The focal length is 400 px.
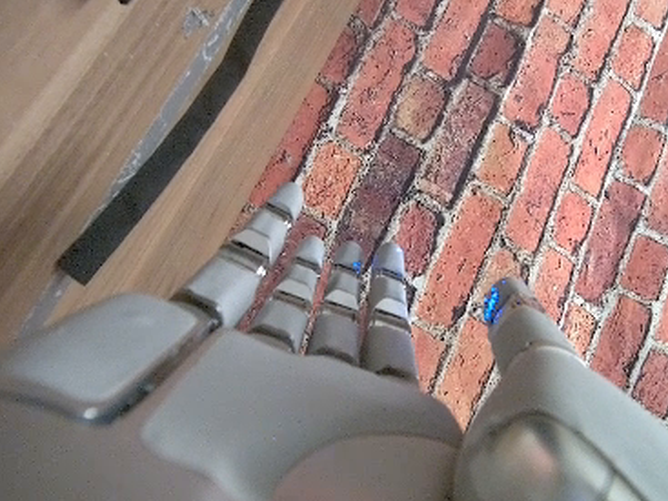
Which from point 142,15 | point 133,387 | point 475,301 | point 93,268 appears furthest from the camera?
point 475,301

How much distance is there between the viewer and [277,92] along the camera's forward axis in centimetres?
43.4

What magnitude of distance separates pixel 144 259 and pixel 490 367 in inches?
17.09

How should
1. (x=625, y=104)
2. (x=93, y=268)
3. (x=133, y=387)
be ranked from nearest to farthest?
(x=133, y=387) < (x=93, y=268) < (x=625, y=104)

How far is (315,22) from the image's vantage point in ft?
1.479

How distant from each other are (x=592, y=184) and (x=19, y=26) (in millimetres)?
658

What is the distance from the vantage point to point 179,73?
25.3cm

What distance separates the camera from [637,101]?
1.980 ft

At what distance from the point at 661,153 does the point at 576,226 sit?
19.2 centimetres

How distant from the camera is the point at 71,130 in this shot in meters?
0.197

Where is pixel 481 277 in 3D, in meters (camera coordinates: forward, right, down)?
(0.542, 0.206, 0.036)

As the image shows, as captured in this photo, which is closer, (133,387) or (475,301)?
(133,387)

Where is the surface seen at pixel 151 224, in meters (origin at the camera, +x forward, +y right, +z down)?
(0.311, -0.131, -0.017)

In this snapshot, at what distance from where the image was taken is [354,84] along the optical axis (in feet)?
1.868

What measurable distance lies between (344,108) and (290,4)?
0.212 meters

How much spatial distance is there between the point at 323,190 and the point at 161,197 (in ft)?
0.878

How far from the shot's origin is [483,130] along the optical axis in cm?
57.0

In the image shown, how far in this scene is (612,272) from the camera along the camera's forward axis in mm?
566

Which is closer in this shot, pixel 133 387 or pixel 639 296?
pixel 133 387

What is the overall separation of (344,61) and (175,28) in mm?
380

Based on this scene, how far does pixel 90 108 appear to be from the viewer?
20.0cm

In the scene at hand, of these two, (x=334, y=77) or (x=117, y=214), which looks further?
(x=334, y=77)

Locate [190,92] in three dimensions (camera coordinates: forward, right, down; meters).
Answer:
(0.276, -0.092, -0.095)
